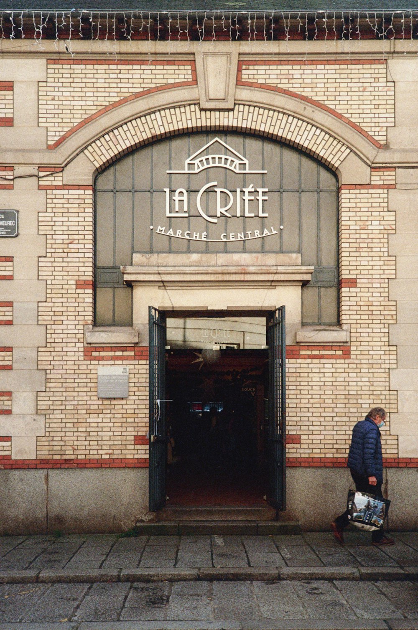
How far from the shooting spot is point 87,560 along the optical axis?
6.93 metres

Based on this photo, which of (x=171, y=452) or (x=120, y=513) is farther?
(x=171, y=452)

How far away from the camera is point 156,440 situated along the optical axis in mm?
8102

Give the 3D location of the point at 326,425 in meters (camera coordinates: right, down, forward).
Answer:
(1.57, 1.48, 8.45)

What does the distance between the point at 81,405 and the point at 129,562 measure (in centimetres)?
231

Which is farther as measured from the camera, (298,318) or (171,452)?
(171,452)

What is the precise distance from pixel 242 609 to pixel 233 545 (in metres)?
1.88

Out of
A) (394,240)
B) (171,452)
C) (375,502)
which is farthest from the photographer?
(171,452)

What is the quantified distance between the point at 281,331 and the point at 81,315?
105 inches

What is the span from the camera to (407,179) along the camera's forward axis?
8.62 meters

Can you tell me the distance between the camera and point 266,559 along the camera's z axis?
696cm

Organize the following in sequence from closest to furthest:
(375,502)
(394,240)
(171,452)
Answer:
(375,502), (394,240), (171,452)

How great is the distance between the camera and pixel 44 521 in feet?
26.9

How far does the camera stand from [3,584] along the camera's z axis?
21.0 ft

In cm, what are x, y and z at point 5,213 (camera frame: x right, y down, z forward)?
(-272, -136, 848)

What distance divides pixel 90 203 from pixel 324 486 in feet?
16.1

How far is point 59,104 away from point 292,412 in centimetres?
524

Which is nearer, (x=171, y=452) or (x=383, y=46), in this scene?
(x=383, y=46)

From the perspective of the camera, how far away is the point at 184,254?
341 inches

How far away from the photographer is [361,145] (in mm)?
8633

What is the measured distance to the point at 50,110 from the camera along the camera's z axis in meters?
8.63

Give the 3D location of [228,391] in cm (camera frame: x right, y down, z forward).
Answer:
(50, 192, 1591)

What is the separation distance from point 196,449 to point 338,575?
972 centimetres
